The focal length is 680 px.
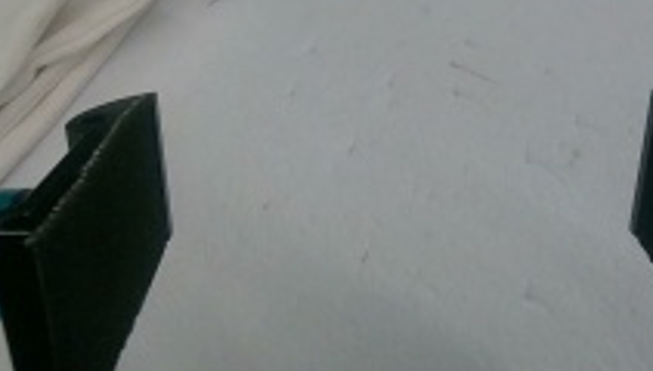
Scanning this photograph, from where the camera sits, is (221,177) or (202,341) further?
(221,177)

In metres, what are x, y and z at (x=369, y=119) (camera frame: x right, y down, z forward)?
(0.012, -0.019, 0.190)

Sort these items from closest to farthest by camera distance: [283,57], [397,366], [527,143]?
[397,366] < [527,143] < [283,57]

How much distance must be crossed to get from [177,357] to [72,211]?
8.3 centimetres

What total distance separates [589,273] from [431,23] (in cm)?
9.4

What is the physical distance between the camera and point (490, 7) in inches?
8.43

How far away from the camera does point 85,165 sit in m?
0.081

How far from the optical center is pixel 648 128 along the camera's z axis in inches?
3.90

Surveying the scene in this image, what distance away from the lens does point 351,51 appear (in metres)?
0.206

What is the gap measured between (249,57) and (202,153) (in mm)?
39

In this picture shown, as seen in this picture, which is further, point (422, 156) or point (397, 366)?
point (422, 156)

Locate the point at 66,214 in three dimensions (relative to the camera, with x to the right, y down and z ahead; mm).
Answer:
(-29, 3, 74)

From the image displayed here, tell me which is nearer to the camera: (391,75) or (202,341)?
(202,341)

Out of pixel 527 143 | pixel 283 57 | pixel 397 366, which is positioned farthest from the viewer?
pixel 283 57

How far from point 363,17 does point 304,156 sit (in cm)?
6.0

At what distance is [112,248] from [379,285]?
0.277ft

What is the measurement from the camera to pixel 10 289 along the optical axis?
7.0 cm

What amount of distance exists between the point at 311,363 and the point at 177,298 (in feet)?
0.116

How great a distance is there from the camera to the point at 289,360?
149 millimetres

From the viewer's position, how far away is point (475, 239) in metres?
0.164

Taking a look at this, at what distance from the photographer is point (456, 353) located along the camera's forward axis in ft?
0.485

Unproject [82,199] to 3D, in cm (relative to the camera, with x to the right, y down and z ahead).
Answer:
(-2.8, 0.2, 7.8)

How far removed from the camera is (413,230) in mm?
167
